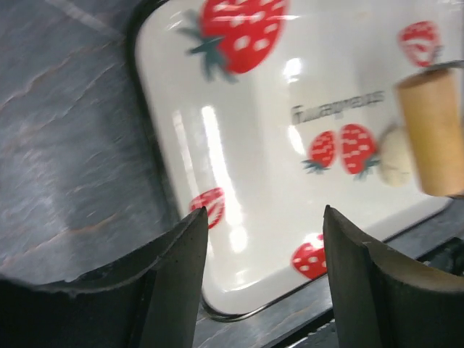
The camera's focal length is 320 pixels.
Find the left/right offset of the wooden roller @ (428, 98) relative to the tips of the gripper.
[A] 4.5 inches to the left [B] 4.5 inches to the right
[B] 4.5 inches to the right
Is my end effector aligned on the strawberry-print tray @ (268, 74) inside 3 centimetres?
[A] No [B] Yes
[B] Yes
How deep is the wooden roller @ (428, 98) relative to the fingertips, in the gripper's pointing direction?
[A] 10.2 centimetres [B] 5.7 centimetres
[A] 10.2 centimetres
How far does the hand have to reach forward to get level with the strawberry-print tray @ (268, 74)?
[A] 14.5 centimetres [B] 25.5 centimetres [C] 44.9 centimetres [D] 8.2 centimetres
[A] 14.5 centimetres
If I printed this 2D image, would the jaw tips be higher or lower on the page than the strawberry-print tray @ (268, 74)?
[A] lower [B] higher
[A] lower
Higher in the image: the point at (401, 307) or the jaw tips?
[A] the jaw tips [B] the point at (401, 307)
[A] the jaw tips
